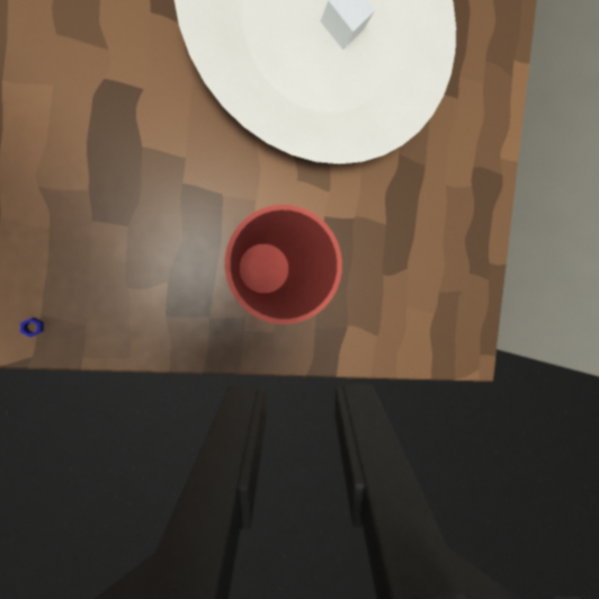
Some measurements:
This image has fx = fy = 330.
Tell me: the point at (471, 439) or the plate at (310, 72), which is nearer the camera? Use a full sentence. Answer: Of the plate at (310, 72) and the point at (471, 439), the one nearer the lens is the plate at (310, 72).
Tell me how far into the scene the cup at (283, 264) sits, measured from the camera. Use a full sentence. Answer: The estimated depth of the cup at (283, 264) from the camera is 29.8 centimetres.
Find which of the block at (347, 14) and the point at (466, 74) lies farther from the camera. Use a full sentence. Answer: Of the block at (347, 14) and the point at (466, 74), the one farther from the camera is the point at (466, 74).
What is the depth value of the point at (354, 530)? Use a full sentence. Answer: The distance from the camera to the point at (354, 530) is 122.4 centimetres.
